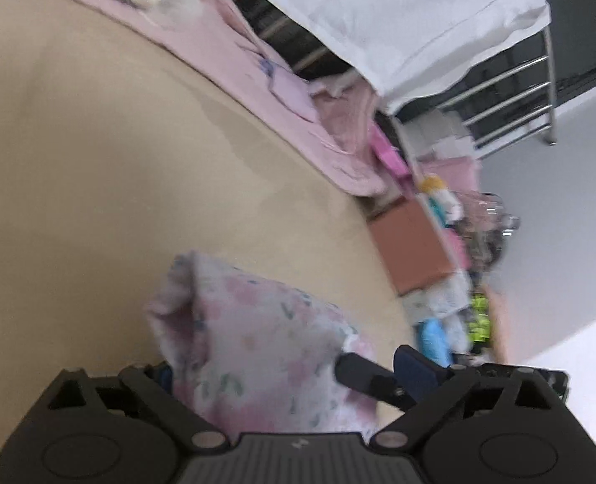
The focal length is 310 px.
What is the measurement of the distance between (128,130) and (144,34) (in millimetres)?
198

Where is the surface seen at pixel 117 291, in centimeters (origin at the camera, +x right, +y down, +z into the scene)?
(-9.3, 2.3, 13.9)

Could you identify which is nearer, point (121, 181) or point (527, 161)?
point (121, 181)

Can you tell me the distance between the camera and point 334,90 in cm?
69.6

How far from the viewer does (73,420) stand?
0.052m

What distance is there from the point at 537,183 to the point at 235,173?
1273 millimetres

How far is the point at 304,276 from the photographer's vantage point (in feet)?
1.041

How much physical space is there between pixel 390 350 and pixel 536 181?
3.670 feet

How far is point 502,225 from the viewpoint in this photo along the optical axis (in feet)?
2.130

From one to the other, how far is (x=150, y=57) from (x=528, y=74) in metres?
1.130

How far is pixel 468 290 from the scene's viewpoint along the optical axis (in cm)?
53.6

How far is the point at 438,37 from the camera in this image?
0.580 metres

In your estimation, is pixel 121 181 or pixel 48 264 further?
pixel 121 181

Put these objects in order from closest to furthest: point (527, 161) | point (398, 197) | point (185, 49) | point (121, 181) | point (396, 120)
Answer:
point (121, 181) → point (185, 49) → point (398, 197) → point (396, 120) → point (527, 161)

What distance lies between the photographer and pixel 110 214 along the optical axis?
0.518ft

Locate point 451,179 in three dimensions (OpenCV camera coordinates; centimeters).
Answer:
(37.9, -16.3, 70.5)

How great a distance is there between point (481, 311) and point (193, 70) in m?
0.840

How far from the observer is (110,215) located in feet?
0.518

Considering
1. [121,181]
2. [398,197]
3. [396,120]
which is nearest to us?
[121,181]

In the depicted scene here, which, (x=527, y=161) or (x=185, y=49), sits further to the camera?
(x=527, y=161)

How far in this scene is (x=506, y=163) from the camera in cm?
109.4

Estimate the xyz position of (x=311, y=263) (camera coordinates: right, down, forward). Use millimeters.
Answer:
(15, 24, 345)

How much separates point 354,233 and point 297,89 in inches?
13.41
